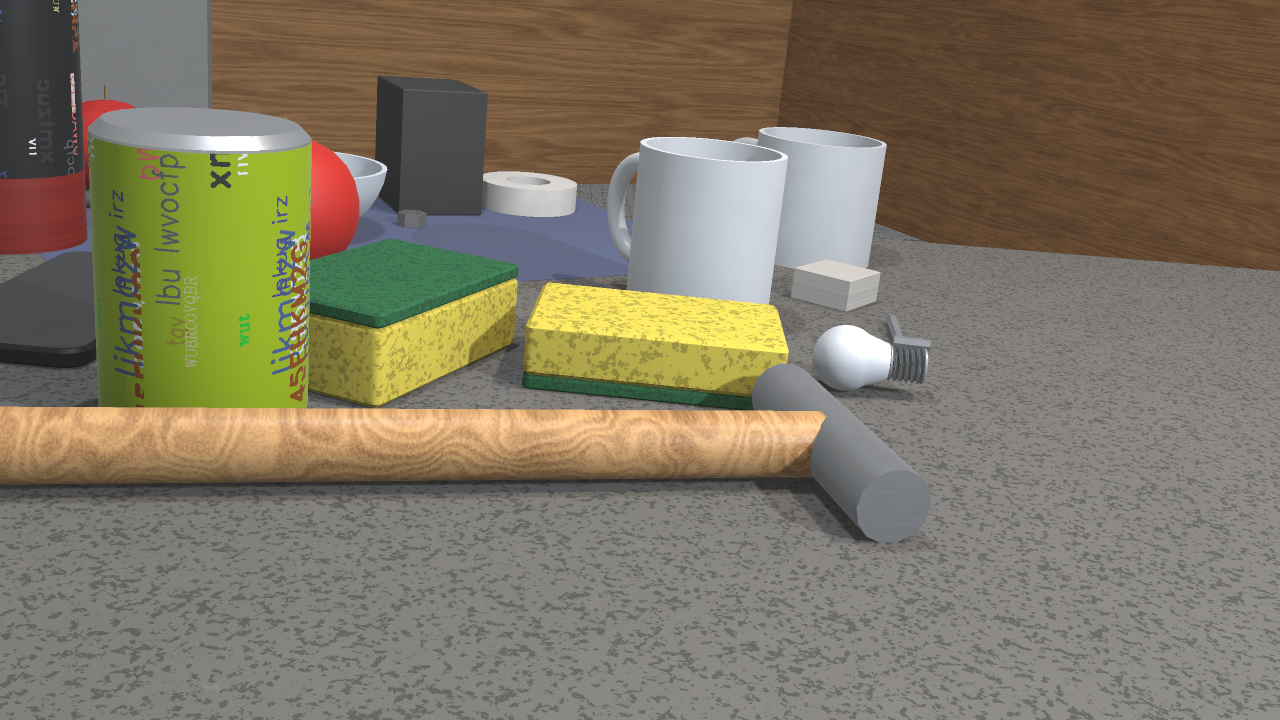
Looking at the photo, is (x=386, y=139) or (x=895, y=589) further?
(x=386, y=139)

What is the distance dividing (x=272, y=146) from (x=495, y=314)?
16.4 cm

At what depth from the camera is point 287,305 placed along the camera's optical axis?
442 mm

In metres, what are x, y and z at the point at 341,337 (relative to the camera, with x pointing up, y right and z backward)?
(0.009, -0.117, -0.489)

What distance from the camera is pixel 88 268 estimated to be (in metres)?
0.613

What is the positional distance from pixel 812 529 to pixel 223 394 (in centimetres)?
20.9

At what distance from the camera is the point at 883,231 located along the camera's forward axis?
13.842 feet

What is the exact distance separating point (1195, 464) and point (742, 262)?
227mm

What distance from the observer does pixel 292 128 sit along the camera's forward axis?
1.444 ft

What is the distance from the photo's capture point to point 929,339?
667 mm

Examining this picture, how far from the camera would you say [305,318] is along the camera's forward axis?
458 millimetres

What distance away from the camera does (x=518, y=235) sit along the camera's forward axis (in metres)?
0.812

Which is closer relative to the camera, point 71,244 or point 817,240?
point 71,244

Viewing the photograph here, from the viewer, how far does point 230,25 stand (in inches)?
150.76

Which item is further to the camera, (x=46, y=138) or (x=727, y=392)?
(x=46, y=138)

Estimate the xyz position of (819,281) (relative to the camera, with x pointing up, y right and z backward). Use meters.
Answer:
(0.045, 0.102, -0.710)

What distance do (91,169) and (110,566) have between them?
0.144 meters
